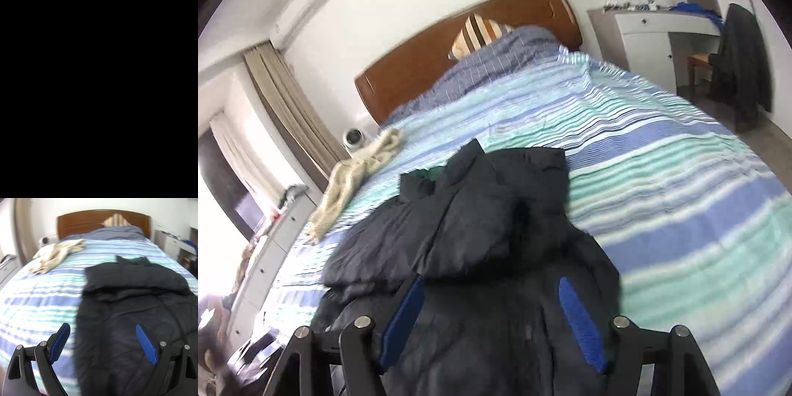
Ranking the striped bed at <35, 301> and the point at <157, 303> by depth, the farther comes out as the striped bed at <35, 301>.
Comparing the beige garment at <57, 254> with the point at <103, 235>, the object at greater depth is the point at <103, 235>.
The black puffer jacket at <141, 297> has a depth from the camera of 0.297m.
From the camera's viewpoint, the farther of the point at <125, 258> and the point at <73, 367> is the point at <125, 258>.
For the point at <38, 234> versus the point at <90, 255>, the deeper object is the point at <38, 234>.
